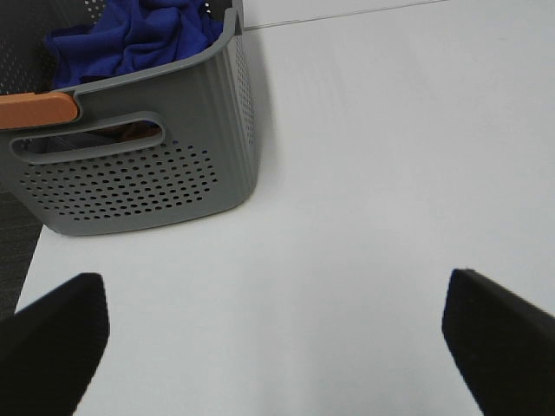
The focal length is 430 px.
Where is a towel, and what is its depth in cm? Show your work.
Position in the image: (131, 39)
Opposite edges: (50, 52), (211, 15)
Apparent size = sqrt((211 - 50)**2 + (52 - 15)**2) = 165 px
True size ~ 21.5 cm
Depth = focal length * true size / apparent size = 430 * 21.5 / 165 = 56.0 cm
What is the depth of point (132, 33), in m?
0.51
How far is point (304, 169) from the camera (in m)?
0.49
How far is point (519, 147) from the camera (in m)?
0.47
